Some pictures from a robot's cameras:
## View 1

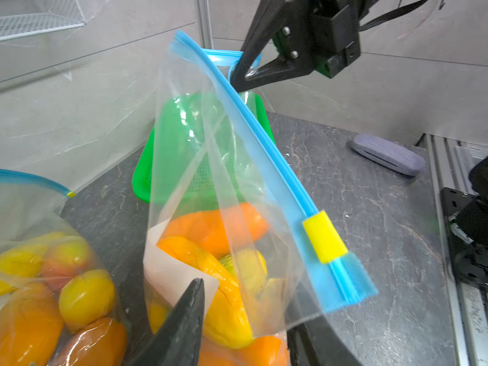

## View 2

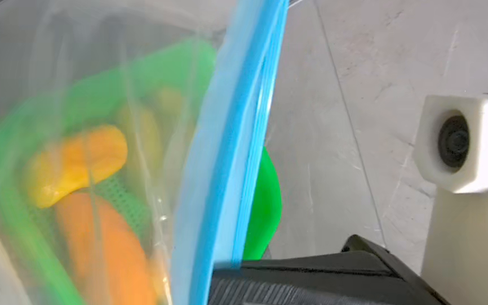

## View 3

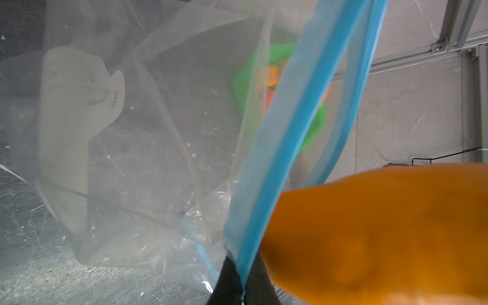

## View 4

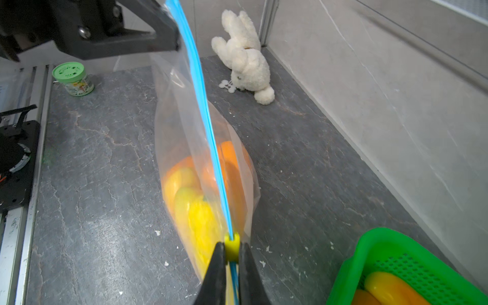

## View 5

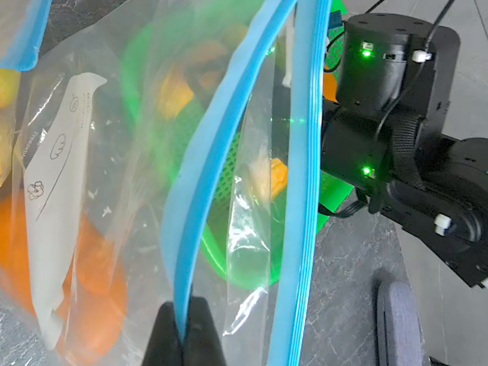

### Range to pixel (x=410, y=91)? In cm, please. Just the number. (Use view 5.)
26.6

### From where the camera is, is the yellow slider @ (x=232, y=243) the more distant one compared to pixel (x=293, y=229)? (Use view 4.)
nope

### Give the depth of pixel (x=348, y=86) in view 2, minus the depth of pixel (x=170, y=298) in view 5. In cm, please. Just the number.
61.1

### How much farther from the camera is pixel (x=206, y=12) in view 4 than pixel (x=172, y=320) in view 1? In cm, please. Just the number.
49.6

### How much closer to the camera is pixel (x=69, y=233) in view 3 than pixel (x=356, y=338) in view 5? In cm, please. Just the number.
38.0

